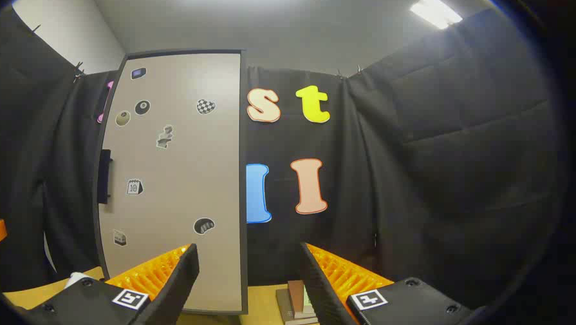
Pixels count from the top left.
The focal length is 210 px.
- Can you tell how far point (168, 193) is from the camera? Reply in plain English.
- Relative to the camera, point (168, 193) sits at a depth of 39.5 centimeters.
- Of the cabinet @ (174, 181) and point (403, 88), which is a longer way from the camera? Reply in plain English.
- Of the pair the cabinet @ (174, 181) and point (403, 88), the one farther out is point (403, 88).
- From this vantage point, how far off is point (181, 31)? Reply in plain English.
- The picture puts point (181, 31) at a depth of 162.3 centimeters.
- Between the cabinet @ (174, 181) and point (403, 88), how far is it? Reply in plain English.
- In the real scene, point (403, 88) and the cabinet @ (174, 181) are separated by 99.3 centimeters, point to point.
